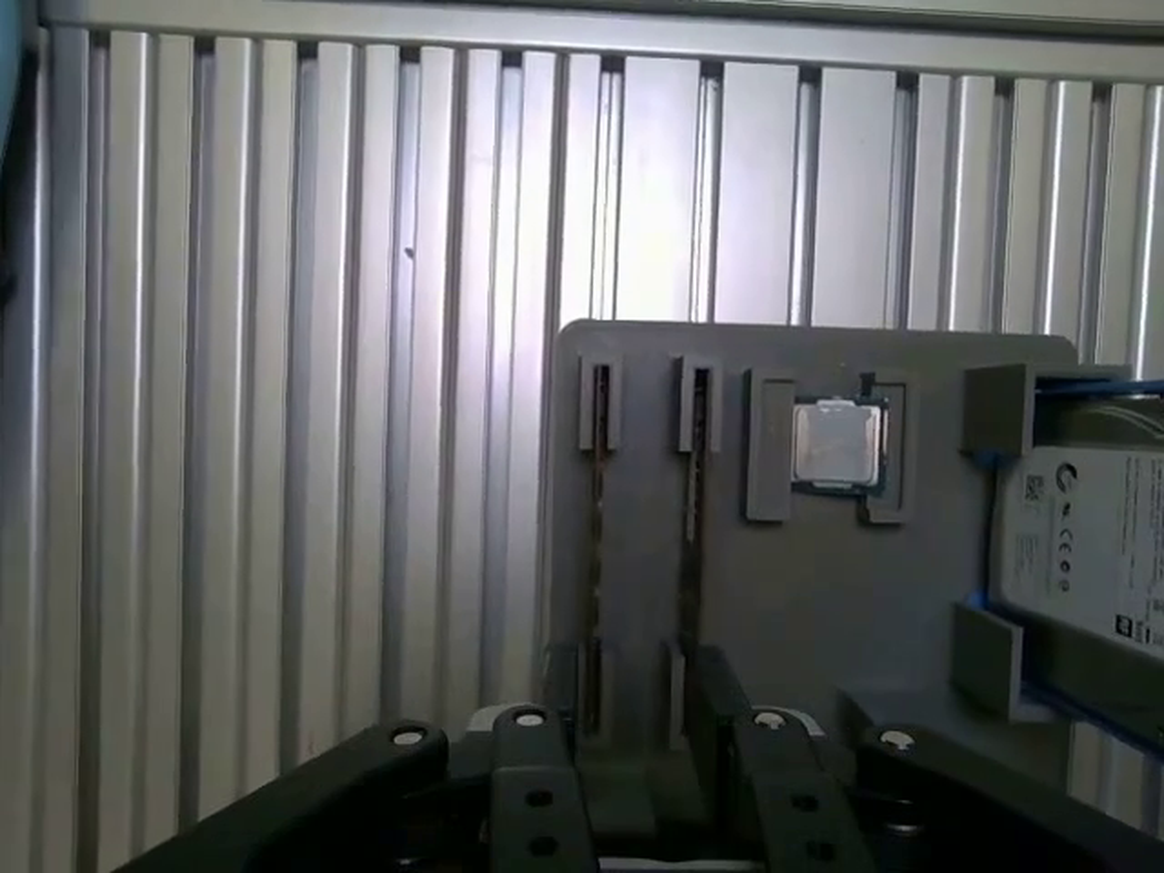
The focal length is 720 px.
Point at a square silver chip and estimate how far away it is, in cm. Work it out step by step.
Location: (839, 431)
Opposite edges: (839, 399), (839, 488)
Span in the image = 488 - 399 = 89 px
Actual span ~ 3.4 cm
Depth = focal length * actual span / span in the image = 720 * 3.4 / 89 = 27.5 cm
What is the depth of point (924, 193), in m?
0.28
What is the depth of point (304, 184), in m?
0.28
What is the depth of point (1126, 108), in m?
0.29
